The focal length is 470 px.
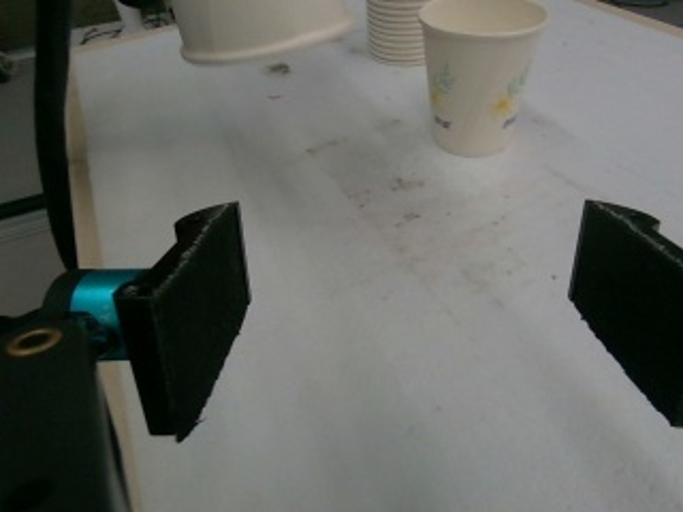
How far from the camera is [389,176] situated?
29.2 centimetres

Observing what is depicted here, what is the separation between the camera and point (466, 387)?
0.186 meters

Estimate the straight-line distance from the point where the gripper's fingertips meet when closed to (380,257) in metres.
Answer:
0.131

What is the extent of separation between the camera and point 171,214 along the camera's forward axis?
0.943ft

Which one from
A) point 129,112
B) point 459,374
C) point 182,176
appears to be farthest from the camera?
point 129,112

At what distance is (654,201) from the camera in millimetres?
251

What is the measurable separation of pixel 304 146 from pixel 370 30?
0.154 metres

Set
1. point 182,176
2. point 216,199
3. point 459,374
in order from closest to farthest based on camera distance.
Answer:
point 459,374, point 216,199, point 182,176

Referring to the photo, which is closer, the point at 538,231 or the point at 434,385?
the point at 434,385

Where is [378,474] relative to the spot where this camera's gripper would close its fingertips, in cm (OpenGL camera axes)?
(-0.3, -7.3, -5.5)

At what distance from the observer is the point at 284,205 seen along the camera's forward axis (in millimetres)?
281

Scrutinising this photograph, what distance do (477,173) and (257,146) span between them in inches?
6.05

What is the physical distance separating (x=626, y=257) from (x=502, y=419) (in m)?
0.108

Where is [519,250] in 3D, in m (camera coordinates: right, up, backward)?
(0.093, 0.003, -0.235)

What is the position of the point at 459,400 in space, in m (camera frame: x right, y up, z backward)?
(0.047, -0.058, -0.182)

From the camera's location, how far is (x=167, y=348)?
7.3 centimetres

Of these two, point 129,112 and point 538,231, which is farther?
point 129,112

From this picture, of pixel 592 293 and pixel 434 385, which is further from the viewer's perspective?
pixel 434 385

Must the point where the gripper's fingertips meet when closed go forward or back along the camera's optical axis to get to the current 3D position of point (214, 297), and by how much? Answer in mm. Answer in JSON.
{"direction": "back", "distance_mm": 19}

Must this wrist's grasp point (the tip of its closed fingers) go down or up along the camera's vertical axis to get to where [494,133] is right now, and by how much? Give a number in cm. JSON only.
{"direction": "up", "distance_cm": 8.3}

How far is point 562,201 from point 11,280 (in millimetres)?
1343

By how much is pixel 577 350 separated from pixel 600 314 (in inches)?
4.23

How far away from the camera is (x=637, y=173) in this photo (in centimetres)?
26.9

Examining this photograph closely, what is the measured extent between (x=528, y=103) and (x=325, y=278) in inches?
8.69

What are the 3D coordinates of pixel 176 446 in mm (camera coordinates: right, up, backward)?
(-64, -74, -183)

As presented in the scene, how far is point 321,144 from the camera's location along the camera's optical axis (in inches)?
12.84

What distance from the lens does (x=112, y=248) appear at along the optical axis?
0.890ft
